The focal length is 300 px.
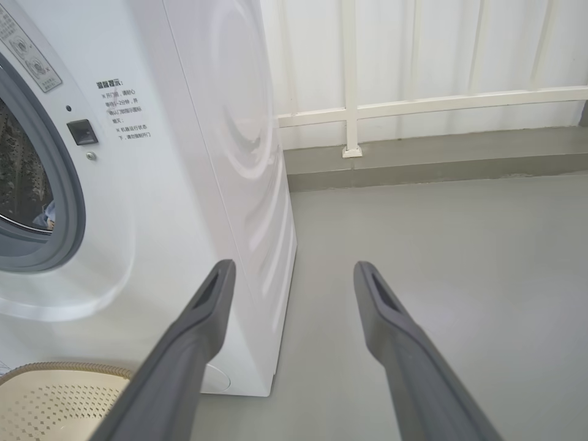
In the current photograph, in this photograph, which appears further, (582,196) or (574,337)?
(582,196)

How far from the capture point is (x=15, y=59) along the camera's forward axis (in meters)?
0.213

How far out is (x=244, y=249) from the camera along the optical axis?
35.7 cm

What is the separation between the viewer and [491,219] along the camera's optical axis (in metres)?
0.717

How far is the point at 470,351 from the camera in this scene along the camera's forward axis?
1.534 feet

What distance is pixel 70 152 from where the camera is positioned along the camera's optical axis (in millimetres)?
253

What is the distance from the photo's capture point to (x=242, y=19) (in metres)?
0.355

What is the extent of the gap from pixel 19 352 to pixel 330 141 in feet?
2.996

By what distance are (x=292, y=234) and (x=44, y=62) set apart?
51.2 cm

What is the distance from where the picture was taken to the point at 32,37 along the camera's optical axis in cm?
20.1

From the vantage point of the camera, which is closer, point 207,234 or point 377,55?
point 207,234

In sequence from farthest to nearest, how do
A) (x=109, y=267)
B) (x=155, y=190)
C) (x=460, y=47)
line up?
(x=460, y=47)
(x=109, y=267)
(x=155, y=190)

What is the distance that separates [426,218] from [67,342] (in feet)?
2.462

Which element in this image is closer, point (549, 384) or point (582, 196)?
point (549, 384)

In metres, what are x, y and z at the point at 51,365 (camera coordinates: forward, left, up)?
(0.397, 0.335, -0.201)

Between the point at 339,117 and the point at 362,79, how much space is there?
0.124 meters

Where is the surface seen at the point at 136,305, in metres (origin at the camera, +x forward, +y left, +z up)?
(0.331, 0.176, -0.096)

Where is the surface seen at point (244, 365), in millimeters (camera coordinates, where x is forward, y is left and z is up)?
(383, 63, -186)

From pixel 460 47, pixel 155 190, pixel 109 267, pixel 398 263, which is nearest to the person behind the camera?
pixel 155 190

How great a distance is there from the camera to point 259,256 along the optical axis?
412 mm

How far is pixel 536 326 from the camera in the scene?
484 mm

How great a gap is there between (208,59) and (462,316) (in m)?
0.543

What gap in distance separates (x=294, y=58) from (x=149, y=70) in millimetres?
747
